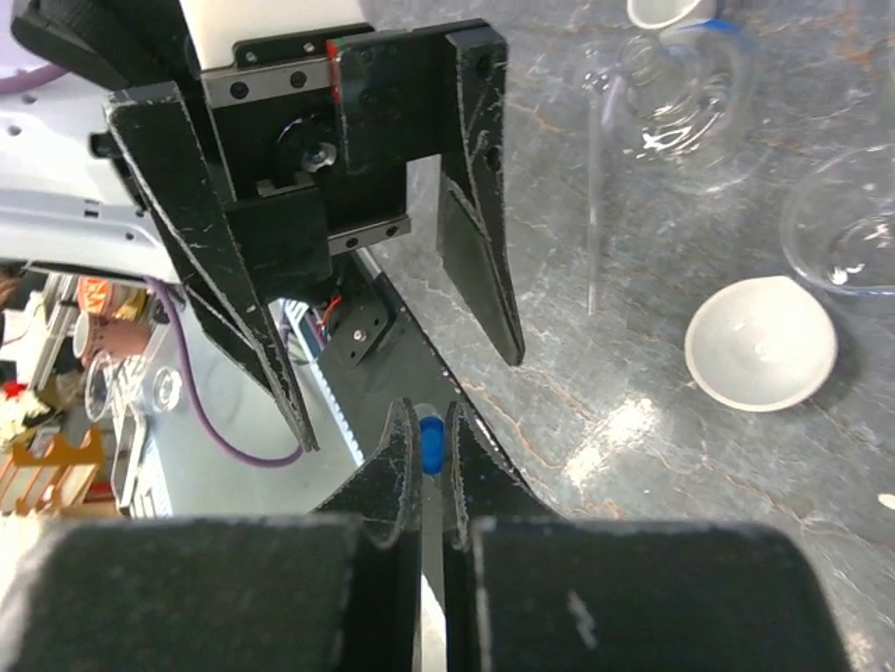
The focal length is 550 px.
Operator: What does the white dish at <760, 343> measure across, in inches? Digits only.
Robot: 2.6
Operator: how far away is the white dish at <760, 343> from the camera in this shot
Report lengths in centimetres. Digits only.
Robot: 27.2
